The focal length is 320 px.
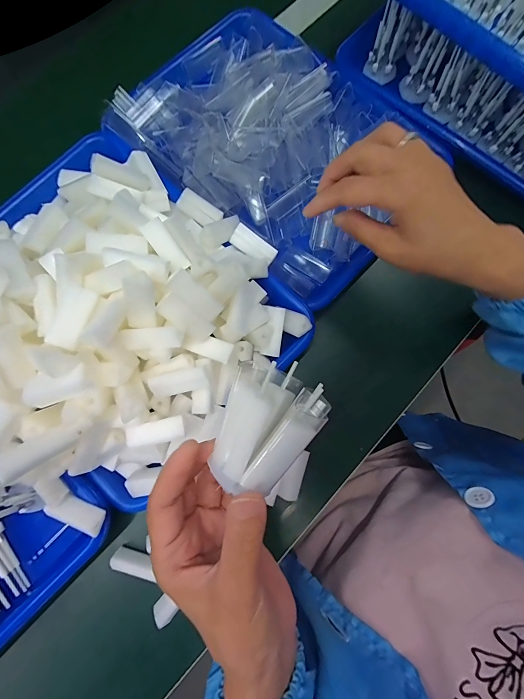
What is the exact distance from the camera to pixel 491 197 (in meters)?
0.363

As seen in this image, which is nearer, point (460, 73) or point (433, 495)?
point (433, 495)

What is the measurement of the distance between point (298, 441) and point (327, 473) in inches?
6.94

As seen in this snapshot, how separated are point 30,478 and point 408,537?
0.939 ft

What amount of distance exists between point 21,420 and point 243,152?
317 mm

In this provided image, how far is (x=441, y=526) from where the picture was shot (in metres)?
0.250

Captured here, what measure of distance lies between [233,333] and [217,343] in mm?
16

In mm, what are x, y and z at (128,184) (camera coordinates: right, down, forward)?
(-128, -158, 301)

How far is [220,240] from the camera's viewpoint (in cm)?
30.5

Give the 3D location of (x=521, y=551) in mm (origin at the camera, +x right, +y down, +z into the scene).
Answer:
(162, 125, 199)

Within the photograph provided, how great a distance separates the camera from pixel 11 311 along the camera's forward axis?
22.9 cm

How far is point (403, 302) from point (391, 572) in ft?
0.847

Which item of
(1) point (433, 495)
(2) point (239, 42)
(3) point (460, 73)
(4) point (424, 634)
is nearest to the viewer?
(4) point (424, 634)

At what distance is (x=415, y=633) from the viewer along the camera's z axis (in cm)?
20.4

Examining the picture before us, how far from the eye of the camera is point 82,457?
0.245 metres

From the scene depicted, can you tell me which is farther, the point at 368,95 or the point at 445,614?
the point at 368,95

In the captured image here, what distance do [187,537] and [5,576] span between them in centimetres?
19.9

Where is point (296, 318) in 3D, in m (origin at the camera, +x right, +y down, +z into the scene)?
(0.032, -0.028, 0.291)

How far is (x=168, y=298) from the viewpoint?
242mm

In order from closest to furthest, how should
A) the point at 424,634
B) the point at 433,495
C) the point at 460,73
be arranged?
the point at 424,634, the point at 433,495, the point at 460,73

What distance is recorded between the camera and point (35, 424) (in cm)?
22.5

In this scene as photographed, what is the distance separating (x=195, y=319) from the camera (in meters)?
0.251

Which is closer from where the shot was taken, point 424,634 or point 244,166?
point 424,634
